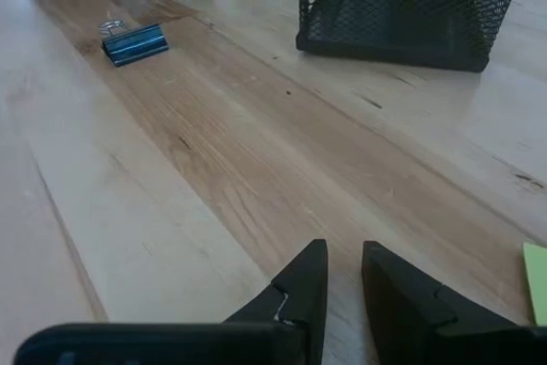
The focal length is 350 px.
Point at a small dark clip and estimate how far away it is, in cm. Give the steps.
Position in the image: (130, 46)
Edge pixels: (102, 47), (159, 28)
Size in the image = sqrt((159 - 102)^2 + (47 - 28)^2) = 60 px
Actual size: about 3.3 cm
Depth = focal length * actual size / size in the image = 350 * 3.3 / 60 = 19.2 cm
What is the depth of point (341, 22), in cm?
18.7
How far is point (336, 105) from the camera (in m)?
0.171
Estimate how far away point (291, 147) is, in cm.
15.1
